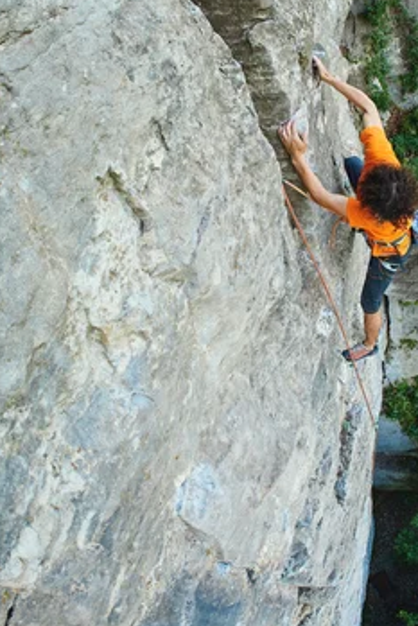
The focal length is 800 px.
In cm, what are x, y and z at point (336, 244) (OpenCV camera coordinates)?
(112, -60, 697)

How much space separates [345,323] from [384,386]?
4.76 metres

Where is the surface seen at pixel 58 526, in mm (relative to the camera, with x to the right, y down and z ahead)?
(-793, 1127, 4357)

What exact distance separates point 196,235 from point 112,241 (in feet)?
2.08

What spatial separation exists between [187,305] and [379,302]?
2.98 metres

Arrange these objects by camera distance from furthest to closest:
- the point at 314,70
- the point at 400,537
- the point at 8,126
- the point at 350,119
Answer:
the point at 400,537 > the point at 350,119 > the point at 314,70 > the point at 8,126

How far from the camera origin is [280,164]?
6172mm

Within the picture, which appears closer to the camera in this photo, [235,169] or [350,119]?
[235,169]

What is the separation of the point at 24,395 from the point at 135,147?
1.49 meters

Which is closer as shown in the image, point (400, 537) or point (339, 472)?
point (339, 472)

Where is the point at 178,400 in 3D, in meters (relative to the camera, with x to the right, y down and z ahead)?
(-0.19, 0.54, 5.01)

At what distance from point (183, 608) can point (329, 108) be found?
4.24m

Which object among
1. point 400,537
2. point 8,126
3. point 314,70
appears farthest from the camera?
point 400,537

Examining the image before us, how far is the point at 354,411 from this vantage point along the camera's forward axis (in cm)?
840

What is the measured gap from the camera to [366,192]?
5862 mm

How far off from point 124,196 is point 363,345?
377 centimetres

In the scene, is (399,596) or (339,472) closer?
(339,472)

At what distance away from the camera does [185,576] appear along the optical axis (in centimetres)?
553

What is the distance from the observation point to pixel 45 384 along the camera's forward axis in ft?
13.9

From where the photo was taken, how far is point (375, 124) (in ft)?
20.9

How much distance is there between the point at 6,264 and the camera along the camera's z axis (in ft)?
13.1

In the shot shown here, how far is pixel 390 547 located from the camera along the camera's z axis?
13.2 meters

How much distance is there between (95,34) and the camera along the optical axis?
4360 mm
